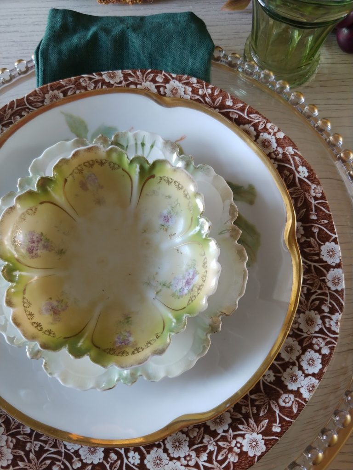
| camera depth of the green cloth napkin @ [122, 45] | 39.8 cm. |
